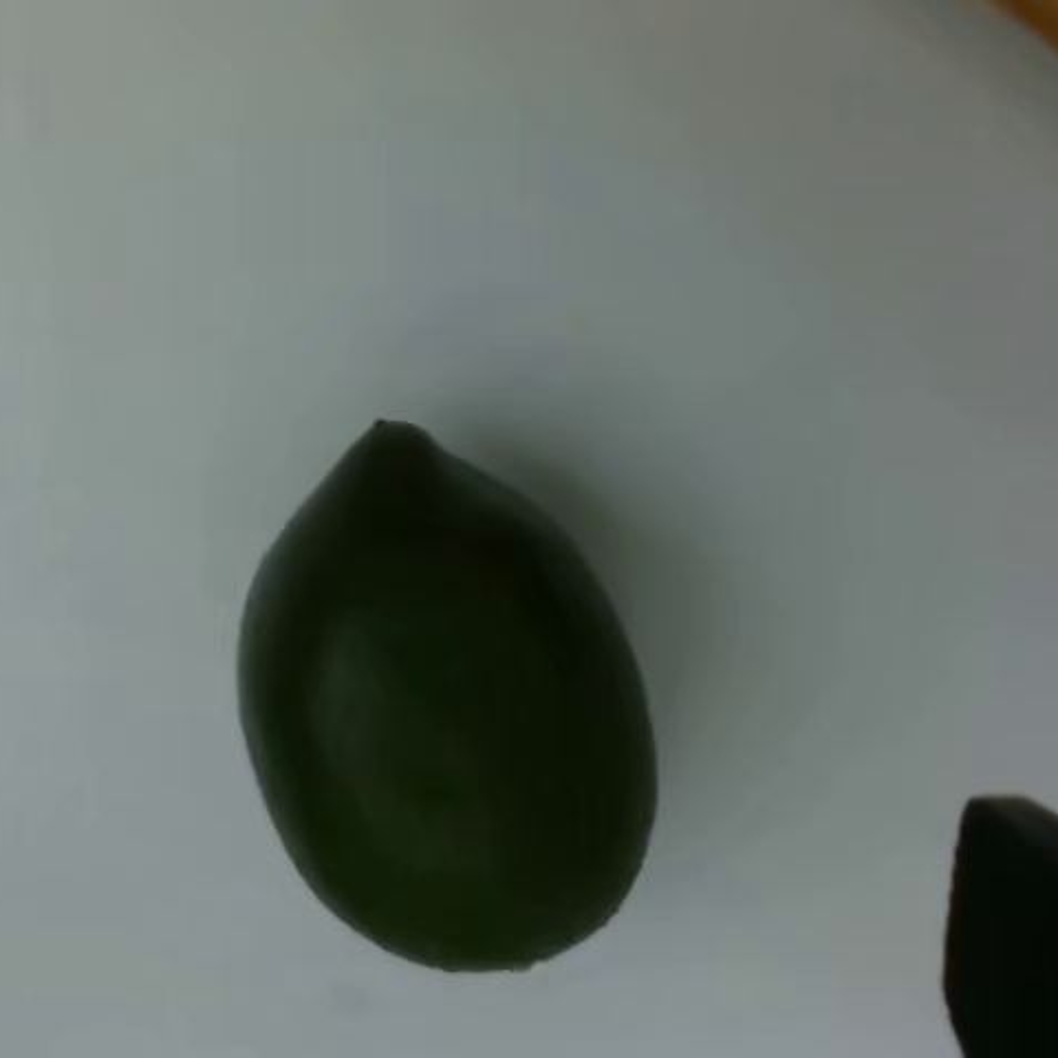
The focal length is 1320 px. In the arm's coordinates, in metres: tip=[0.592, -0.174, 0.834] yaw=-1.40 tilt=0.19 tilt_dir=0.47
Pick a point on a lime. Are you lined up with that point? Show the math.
Lime: at (446, 706)
Where the gripper would land: (461, 686)
Error right in the picture ~ -0.002 m
Error up in the picture ~ -0.003 m
Picture right, in the arm's axes = (cos(yaw), sin(yaw)) = (cos(-1.40), sin(-1.40)) = (0.170, -0.985)
Picture up, in the arm's axes = (-sin(yaw), cos(yaw)) = (0.985, 0.170)
Move = error right * picture right + error up * picture up = -0.002 * (0.170, -0.985) + (-0.003) * (0.985, 0.170) = (-0.003, 0.001) m
Goal = tip + move = (0.592, -0.174) + (-0.003, 0.001) = (0.589, -0.173) m
Length of the move = sqrt((-0.003)**2 + 0.001**2) = 0.003 m
Lined up (within 0.02 m)? 0.003 < 0.02, so yes
